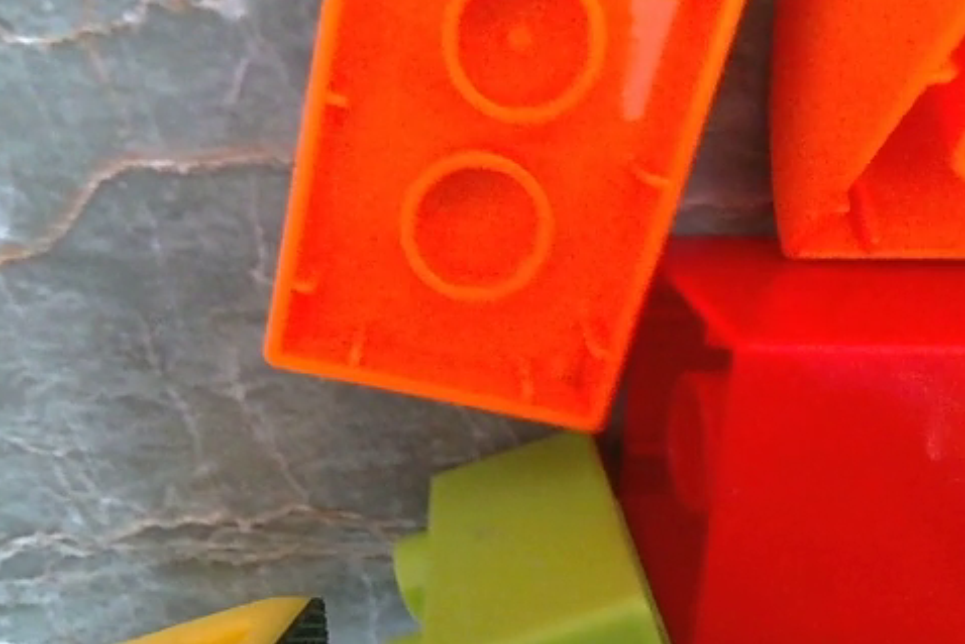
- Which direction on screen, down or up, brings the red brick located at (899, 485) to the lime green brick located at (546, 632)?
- down
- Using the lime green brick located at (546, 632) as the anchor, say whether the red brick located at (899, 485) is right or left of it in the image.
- right
